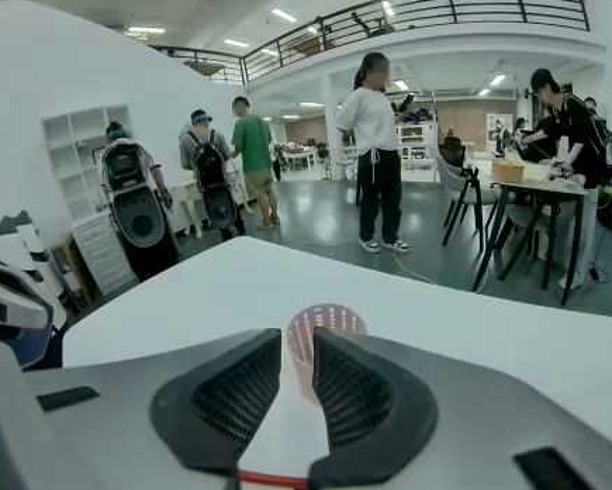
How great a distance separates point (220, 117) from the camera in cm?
308.7

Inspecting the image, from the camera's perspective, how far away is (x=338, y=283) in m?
0.444

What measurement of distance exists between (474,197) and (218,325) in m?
2.002

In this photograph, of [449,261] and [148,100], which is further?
[148,100]

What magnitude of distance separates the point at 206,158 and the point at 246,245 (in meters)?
1.742

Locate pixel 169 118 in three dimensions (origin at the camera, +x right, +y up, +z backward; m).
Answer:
(-1.870, 1.686, -2.288)

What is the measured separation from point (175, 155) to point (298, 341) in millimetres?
3162

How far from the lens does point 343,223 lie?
2.547 meters

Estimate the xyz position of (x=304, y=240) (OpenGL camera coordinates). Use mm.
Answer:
(-16, 52, -2303)

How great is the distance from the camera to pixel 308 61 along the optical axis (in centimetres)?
349.7

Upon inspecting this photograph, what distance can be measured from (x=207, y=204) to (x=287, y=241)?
951 millimetres

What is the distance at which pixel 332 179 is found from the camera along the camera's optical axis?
4793mm

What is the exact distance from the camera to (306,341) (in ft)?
0.786

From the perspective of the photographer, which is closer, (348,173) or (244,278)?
(244,278)

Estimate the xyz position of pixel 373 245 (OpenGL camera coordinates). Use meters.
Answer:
(0.613, -0.012, -1.894)

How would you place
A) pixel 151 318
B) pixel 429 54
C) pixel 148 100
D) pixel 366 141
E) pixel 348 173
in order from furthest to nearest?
pixel 348 173, pixel 429 54, pixel 148 100, pixel 366 141, pixel 151 318

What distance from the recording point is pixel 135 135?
194.3 centimetres

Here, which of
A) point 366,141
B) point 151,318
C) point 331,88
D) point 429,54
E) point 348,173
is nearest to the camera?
point 151,318

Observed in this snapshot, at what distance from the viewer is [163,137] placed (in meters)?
2.278

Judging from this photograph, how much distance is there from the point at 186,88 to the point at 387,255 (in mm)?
3514

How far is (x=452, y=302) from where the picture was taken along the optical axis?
0.342 meters

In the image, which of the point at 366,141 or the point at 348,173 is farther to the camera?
the point at 348,173

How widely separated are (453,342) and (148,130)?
325.0 cm
